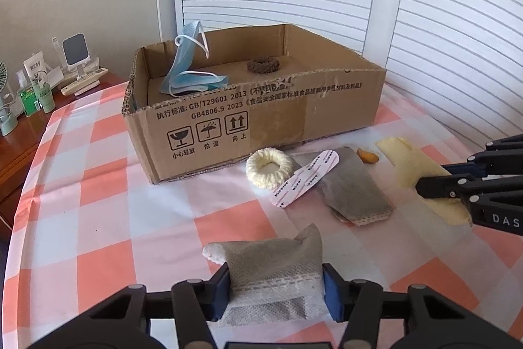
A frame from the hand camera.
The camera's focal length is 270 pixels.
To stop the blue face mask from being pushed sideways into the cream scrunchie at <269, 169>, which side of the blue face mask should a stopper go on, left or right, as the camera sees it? Right
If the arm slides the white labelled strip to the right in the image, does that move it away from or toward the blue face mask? Away from
